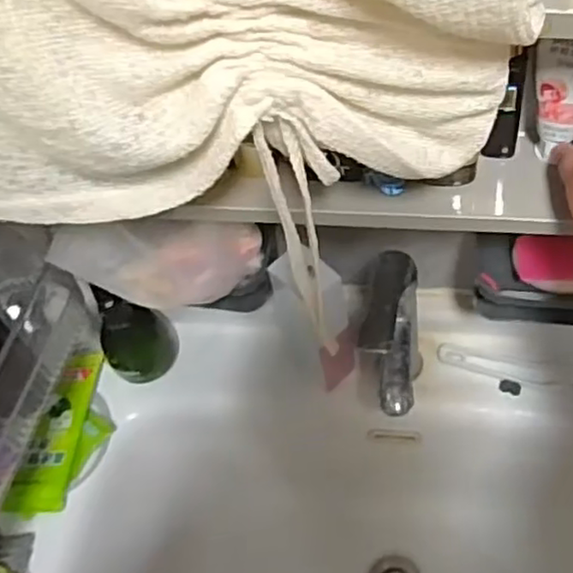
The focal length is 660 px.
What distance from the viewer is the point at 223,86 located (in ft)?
1.028

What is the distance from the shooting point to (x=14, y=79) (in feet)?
1.033

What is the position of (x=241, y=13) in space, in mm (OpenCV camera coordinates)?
(-18, -119, 284)

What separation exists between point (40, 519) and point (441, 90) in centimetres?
57.4

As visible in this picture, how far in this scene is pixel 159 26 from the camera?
295 mm

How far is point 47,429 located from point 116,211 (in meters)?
0.375

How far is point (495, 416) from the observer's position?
702mm

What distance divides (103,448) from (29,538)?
0.093 m

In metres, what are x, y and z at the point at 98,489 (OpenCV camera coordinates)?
(-0.173, 0.193, 0.736)

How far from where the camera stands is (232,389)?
79.7 cm

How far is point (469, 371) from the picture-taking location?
698 mm

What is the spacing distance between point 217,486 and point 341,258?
30.5 cm

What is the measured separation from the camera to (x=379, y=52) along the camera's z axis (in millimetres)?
300

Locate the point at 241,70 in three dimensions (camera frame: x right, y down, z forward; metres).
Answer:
(-0.020, -0.101, 0.308)

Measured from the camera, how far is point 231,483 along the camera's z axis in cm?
80.8

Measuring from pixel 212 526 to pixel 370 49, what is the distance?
640 mm

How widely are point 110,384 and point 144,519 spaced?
5.72 inches

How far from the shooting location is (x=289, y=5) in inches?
10.80
